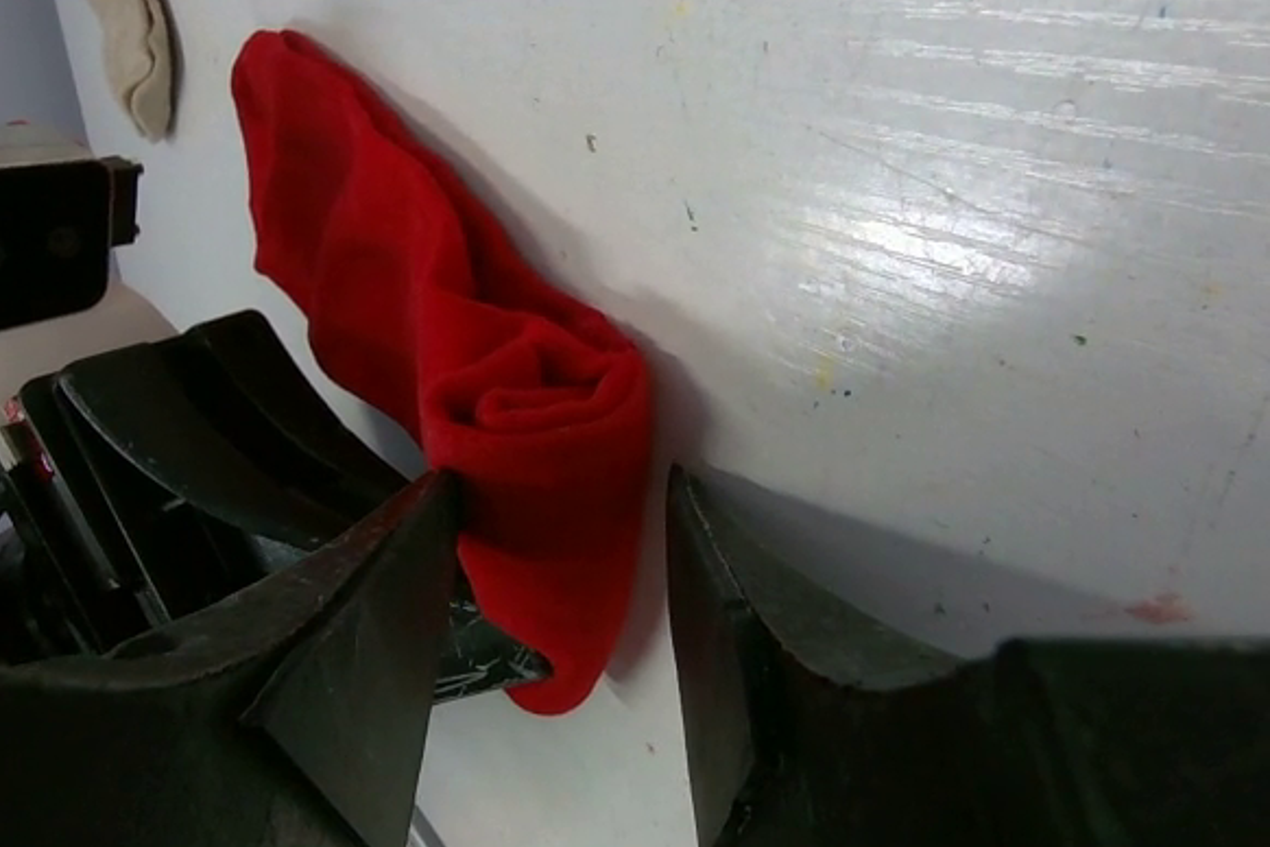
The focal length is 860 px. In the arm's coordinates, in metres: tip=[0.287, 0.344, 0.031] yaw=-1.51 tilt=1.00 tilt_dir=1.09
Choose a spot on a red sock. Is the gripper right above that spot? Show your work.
Red sock: pixel (520, 391)
Going straight down, the gripper lands at: (557, 492)
Error right in the image ≈ -0.007 m
Error up in the image ≈ 0.017 m
Image right, in the arm's axes = (cos(yaw), sin(yaw)) = (cos(-1.51), sin(-1.51)) = (0.061, -0.998)
Image up, in the arm's axes = (-sin(yaw), cos(yaw)) = (0.998, 0.061)
Move = error right · image right + error up · image up = -0.007 · (0.061, -0.998) + 0.017 · (0.998, 0.061) = (0.017, 0.008) m
New position = tip + move = (0.287, 0.344) + (0.017, 0.008) = (0.304, 0.352) m
Length of the move = √(0.017² + 0.008²) = 0.019 m
Lined up (within 0.02 m)? 0.019 < 0.02, so yes
